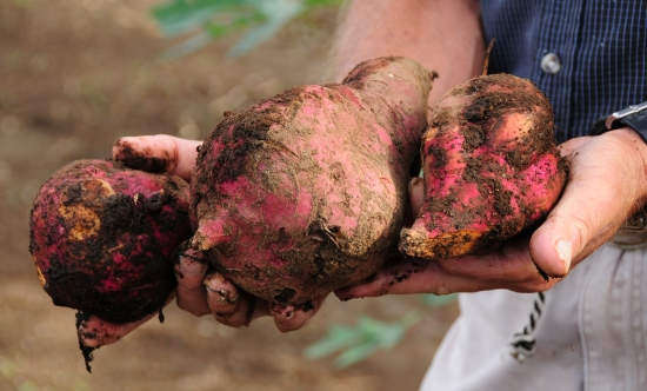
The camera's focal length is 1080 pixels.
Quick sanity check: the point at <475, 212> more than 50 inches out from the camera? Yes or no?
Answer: no
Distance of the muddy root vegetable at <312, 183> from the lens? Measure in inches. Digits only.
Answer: 26.2
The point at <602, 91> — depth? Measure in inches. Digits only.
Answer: 31.2
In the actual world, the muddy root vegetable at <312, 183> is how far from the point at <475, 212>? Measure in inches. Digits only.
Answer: 4.1
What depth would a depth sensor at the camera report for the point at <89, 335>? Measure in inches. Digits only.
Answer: 29.6
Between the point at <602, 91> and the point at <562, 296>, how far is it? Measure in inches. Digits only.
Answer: 6.5
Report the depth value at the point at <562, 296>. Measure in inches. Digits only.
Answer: 33.2
